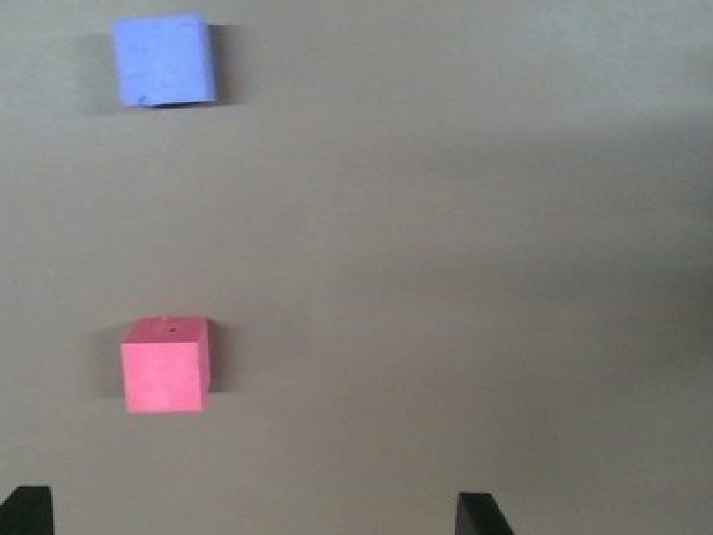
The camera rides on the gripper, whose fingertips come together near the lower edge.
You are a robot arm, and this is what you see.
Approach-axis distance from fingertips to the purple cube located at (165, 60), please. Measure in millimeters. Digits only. 334
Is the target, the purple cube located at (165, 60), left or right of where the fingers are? left
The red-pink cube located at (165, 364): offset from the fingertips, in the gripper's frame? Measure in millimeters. left by 94, down by 42 and forward by 367
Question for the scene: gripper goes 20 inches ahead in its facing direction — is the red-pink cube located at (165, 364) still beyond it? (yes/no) no
